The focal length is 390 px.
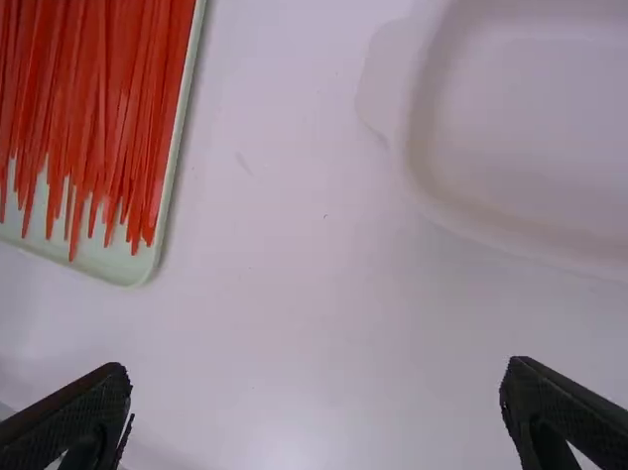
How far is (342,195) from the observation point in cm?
26.3

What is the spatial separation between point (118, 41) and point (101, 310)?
0.722 feet

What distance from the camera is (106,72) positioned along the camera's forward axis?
12.02 inches

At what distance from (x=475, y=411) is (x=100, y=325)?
304 mm

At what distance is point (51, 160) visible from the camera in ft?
1.088

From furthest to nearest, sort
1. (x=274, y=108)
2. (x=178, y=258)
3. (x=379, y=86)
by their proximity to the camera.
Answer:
(x=178, y=258), (x=274, y=108), (x=379, y=86)

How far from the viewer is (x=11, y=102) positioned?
0.340 meters

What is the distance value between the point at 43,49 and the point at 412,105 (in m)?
0.313

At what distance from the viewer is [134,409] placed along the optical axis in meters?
0.330

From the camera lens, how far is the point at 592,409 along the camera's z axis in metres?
0.066

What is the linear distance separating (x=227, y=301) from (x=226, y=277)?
0.75 inches

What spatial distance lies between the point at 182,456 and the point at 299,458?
105mm

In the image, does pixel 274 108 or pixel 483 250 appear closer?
pixel 483 250

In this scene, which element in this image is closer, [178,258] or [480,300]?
[480,300]

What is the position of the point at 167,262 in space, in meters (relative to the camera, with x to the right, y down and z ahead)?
(-0.117, 0.022, 0.309)

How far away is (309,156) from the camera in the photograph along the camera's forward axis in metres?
0.268

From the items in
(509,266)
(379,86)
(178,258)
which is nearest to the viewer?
(379,86)

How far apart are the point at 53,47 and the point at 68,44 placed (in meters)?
0.017

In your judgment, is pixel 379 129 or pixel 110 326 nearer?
pixel 379 129

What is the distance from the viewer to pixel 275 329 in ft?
0.934

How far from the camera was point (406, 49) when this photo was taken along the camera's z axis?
8.08 inches

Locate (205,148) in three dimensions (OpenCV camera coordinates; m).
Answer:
(-0.081, -0.065, 0.292)

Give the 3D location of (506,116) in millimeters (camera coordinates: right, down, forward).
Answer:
(113, -70, 228)
